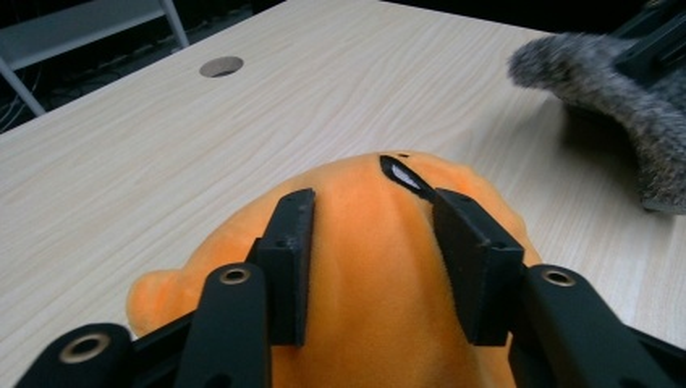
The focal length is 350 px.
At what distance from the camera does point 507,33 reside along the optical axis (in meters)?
0.399

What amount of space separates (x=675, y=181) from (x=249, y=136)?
0.930 ft

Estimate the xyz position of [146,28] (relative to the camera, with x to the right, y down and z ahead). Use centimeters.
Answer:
(-108.4, -91.6, 192.0)

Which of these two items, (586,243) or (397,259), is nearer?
(397,259)

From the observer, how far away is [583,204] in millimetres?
224

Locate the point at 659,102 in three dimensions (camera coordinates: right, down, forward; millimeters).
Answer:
(160, -47, 177)

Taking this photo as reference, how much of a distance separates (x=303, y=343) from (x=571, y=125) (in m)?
0.292

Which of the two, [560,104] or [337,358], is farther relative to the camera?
[560,104]

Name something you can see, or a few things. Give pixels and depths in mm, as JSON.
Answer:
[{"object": "orange plush", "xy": [381, 267], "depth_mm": 89}]

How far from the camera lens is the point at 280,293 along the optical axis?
7.3cm

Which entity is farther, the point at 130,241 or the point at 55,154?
the point at 55,154

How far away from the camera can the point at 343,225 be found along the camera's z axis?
9.8 centimetres

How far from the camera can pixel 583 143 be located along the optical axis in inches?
10.38

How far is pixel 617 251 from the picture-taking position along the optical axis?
0.655 ft

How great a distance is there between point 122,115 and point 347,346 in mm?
355

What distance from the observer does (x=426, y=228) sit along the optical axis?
0.096 m

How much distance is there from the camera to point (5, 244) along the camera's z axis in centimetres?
23.8

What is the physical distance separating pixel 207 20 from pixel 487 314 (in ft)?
7.981
